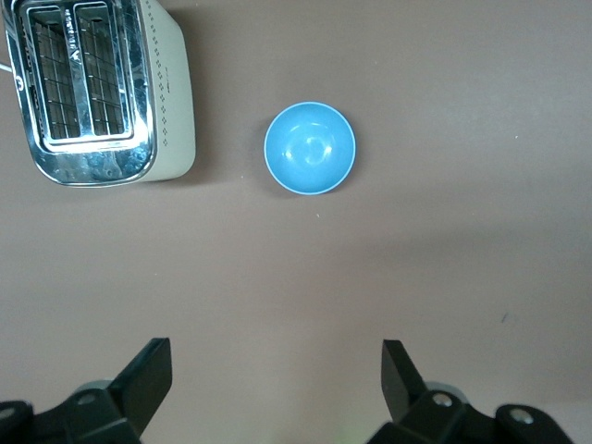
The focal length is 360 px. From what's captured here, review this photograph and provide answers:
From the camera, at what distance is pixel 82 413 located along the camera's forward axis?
0.324 ft

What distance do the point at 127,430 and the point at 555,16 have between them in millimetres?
726

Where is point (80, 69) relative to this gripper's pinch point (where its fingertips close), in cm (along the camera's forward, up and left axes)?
(24.8, 24.4, 24.3)

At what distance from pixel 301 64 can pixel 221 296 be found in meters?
0.406

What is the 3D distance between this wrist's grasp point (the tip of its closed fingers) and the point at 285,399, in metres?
0.551

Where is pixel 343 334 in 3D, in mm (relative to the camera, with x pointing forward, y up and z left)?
(630, -191, -79)

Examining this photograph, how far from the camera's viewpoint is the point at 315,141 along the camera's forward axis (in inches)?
22.13

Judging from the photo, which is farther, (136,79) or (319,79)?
(319,79)

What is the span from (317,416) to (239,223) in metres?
0.385

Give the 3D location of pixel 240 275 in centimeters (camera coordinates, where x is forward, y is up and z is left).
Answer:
(61.7, -8.5, 10.0)

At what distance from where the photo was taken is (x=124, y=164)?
1.393ft

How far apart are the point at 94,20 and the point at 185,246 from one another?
13.41 inches

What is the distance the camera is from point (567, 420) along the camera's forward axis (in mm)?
648

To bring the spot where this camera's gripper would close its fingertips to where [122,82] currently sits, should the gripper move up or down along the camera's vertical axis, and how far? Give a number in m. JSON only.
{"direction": "up", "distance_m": 0.227}

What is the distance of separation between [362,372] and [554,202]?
43.5 centimetres

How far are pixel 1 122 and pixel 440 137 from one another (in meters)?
0.715

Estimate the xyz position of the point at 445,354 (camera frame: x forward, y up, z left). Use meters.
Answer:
(0.633, -0.229, -0.260)

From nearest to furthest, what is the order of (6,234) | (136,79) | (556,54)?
(136,79)
(556,54)
(6,234)

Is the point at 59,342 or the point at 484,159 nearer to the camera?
the point at 484,159

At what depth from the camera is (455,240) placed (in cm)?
59.9

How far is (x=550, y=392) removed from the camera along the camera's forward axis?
0.640m

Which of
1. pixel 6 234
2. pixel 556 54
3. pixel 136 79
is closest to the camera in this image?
pixel 136 79

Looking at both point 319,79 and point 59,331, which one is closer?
point 319,79

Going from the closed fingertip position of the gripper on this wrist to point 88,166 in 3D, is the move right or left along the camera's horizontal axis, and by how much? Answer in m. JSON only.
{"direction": "left", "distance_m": 0.242}

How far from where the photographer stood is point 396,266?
0.609 meters

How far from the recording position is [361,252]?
0.607 metres

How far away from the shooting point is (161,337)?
63.8cm
